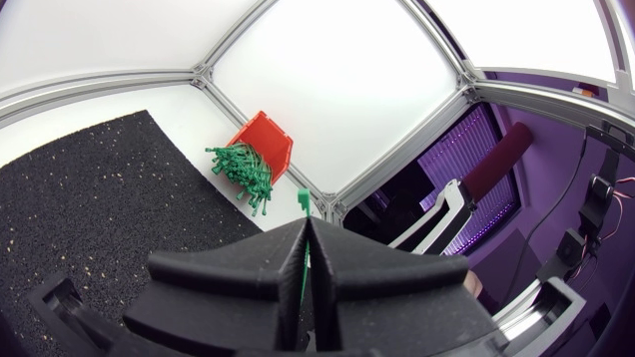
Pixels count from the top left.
Question: depth of the spot at pixel column 488, row 150
[m]
Answer: 2.48 metres from the camera.

Question: Find the depth of the spot at pixel column 196, row 149. [m]
Answer: The camera is 0.48 metres from the spot at pixel column 196, row 149.

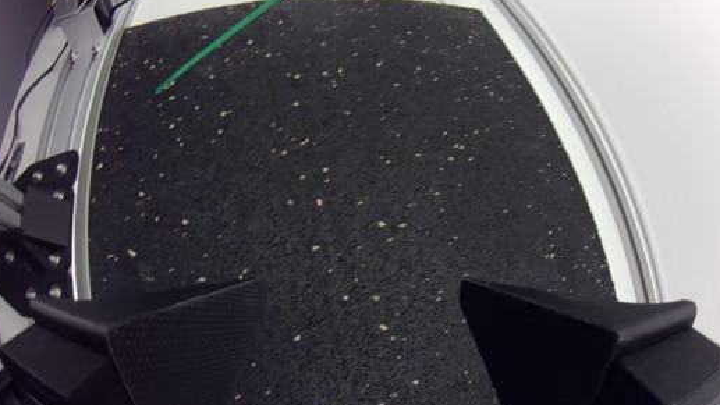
Question: depth of the spot at pixel column 552, row 157
[m]
Answer: 0.37 metres from the camera.

Question: Find the depth of the spot at pixel column 174, row 18. [m]
Answer: The camera is 0.33 metres from the spot at pixel column 174, row 18.

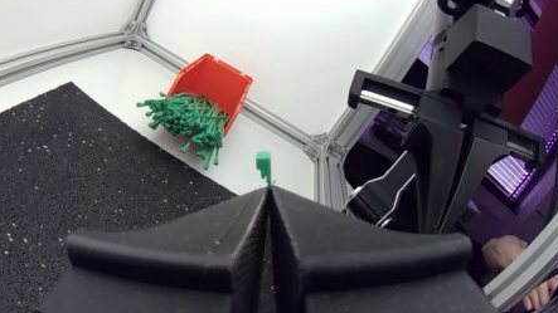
Question: depth of the spot at pixel column 318, row 1
[m]
Answer: 0.69 metres from the camera.

Question: Find the depth of the spot at pixel column 100, row 71. [m]
Answer: The camera is 0.57 metres from the spot at pixel column 100, row 71.

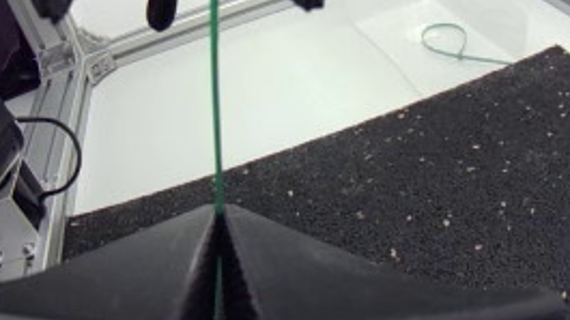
Question: depth of the spot at pixel column 364, row 215
[m]
Answer: 0.41 metres from the camera.

Question: Find the depth of the spot at pixel column 534, row 198. [m]
Answer: The camera is 0.37 metres from the spot at pixel column 534, row 198.

